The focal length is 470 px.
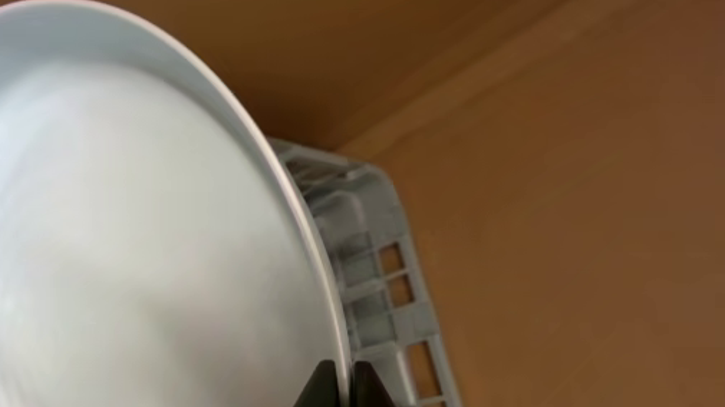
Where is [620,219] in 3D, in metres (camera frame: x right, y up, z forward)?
(0.188, -0.012, 0.346)

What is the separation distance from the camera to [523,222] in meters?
0.387

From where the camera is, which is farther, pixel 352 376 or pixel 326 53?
pixel 326 53

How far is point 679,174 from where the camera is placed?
1.080ft

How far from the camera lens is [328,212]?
0.463 m

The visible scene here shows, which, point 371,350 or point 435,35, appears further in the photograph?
point 371,350

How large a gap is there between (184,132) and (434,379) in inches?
14.23

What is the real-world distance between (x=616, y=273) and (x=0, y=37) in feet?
1.221

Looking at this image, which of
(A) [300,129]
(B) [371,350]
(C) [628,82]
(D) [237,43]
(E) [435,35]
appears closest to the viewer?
(D) [237,43]

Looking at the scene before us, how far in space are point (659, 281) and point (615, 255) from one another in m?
0.032

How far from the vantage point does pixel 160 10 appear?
11.07 inches

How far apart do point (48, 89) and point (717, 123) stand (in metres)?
0.379

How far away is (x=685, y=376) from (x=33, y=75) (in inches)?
15.35

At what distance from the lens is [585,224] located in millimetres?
360

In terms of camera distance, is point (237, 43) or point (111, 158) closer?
point (111, 158)

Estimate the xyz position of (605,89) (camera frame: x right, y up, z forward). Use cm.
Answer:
(18.4, 8.7, 36.2)

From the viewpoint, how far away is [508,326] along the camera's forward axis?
0.385 m

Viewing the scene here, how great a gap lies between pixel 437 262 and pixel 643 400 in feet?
0.600

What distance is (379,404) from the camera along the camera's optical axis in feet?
0.232

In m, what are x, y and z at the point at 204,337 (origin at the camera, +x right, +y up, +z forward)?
(-0.040, -0.034, 0.115)

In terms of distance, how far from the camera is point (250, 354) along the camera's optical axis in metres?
0.109

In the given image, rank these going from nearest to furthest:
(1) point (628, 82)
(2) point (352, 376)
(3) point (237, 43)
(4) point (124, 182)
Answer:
(2) point (352, 376) → (4) point (124, 182) → (3) point (237, 43) → (1) point (628, 82)

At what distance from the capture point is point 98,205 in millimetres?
125
